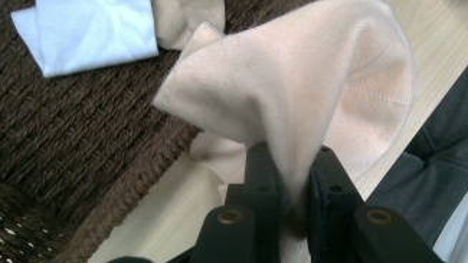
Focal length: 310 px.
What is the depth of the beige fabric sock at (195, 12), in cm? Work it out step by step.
Actual size: about 5.4 cm
Endpoints: (153, 12), (223, 12)
Size in pixels = 223 - 153 = 70 px
Distance from the camera = focal length * actual size / size in pixels = 310 * 5.4 / 70 = 23.9 cm
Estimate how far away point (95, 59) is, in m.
0.227
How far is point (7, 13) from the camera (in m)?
0.224
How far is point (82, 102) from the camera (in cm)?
24.0
